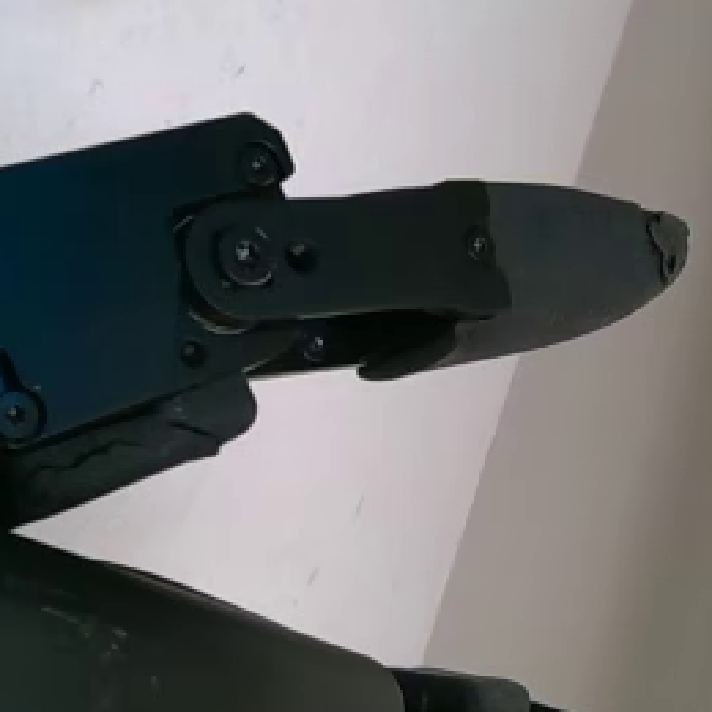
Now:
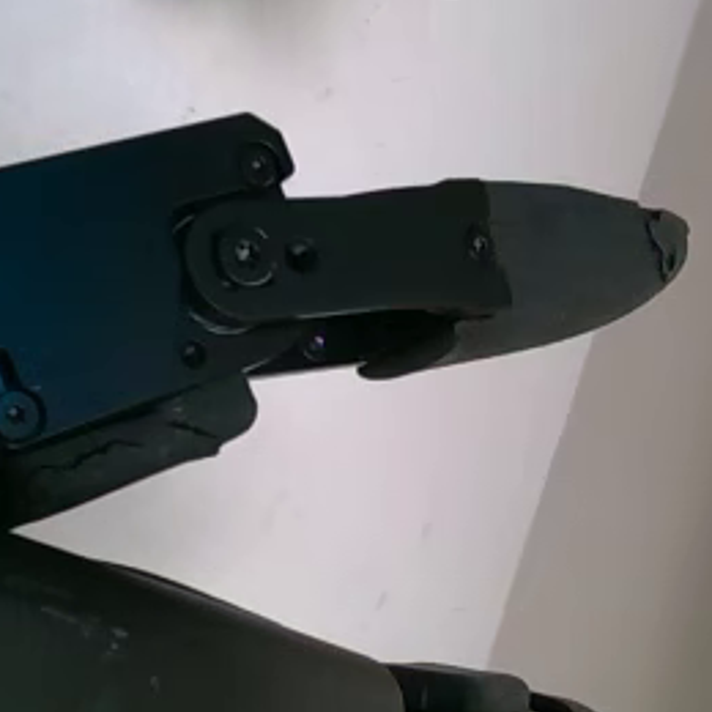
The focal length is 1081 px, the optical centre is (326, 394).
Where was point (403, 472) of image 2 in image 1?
[334, 449]
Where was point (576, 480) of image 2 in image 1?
[521, 466]
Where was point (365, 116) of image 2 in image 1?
[282, 95]
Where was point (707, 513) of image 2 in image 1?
[649, 495]
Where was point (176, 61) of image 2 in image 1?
[81, 35]
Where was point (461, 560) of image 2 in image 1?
[398, 538]
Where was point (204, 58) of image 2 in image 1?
[110, 33]
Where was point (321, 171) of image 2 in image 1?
hidden
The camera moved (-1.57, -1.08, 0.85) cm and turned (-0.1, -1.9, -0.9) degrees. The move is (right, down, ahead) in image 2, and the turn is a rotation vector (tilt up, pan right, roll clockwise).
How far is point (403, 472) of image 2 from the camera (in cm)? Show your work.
In image 1: (334, 449)
Lens distortion: small
Without the rotation = (334, 449) rotated by (0.1, 1.9, 0.9) degrees = (369, 448)
Disparity in x = 369 - 403 = -34 px
Pixels from centre = 369 - 326 = 43 px
Depth = (focal length * move right - pixels from centre * move ahead) / disparity = (1081 * (-1.57) - 43 * 0.85) / (-34) = (-1697.17 - 36.55) / (-34) = -1733.72 / (-34) = 51.0 cm
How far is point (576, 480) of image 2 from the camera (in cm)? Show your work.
In image 1: (521, 466)
Lens distortion: small
Without the rotation = (521, 466) rotated by (0.1, 1.9, 0.9) degrees = (557, 468)
Disparity in x = 557 - 576 = -19 px
Pixels from centre = 557 - 326 = 231 px
Depth = (focal length * move right - pixels from centre * move ahead) / disparity = (1081 * (-1.57) - 231 * 0.85) / (-19) = (-1697.17 - 196.35) / (-19) = -1893.52 / (-19) = 99.7 cm
